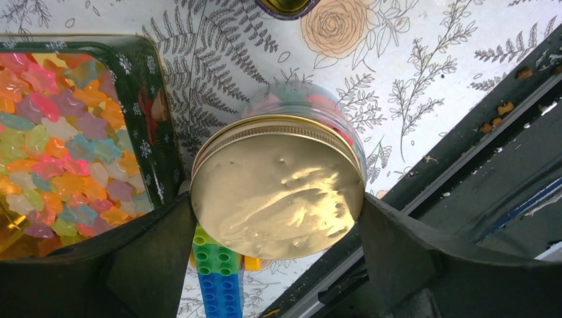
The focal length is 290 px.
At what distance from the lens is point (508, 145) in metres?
0.207

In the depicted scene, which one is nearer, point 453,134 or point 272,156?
point 272,156

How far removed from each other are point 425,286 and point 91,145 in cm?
22.7

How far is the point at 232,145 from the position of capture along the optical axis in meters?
0.111

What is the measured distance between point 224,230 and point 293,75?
10.9cm

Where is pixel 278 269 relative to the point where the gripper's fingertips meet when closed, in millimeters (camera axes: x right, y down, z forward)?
(-2, 89, 137)

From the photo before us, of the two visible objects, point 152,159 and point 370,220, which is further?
point 152,159

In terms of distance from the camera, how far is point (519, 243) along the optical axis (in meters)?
0.251

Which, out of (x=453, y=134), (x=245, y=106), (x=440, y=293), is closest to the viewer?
(x=440, y=293)

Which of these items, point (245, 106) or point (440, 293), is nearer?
point (440, 293)

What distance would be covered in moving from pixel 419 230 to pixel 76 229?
0.929 ft

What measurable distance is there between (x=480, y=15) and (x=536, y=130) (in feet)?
0.319

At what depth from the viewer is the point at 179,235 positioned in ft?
0.384

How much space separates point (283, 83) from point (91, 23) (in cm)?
12.5

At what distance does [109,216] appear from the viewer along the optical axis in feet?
0.794

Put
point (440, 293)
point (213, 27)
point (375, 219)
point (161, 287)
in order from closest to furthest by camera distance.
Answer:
point (440, 293), point (161, 287), point (375, 219), point (213, 27)

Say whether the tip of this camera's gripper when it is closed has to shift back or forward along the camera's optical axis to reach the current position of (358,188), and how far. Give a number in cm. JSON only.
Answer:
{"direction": "back", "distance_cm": 2.4}

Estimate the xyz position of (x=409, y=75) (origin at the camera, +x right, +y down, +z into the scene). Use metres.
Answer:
(0.083, -0.056, 0.184)

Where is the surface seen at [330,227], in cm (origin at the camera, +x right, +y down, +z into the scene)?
(2.3, 3.2, 13.7)

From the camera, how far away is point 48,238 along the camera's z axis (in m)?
0.258

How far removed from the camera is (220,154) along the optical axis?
0.114 m

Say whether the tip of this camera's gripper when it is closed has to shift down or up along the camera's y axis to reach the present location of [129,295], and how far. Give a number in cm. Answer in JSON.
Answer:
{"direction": "down", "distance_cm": 1.9}

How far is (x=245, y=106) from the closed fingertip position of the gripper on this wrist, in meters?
0.079

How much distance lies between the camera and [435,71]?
7.19 inches

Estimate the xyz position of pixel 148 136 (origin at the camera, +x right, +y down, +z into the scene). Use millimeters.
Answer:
(-81, -16, 171)

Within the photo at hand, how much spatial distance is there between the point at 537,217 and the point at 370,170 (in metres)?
0.150

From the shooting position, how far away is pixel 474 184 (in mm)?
226
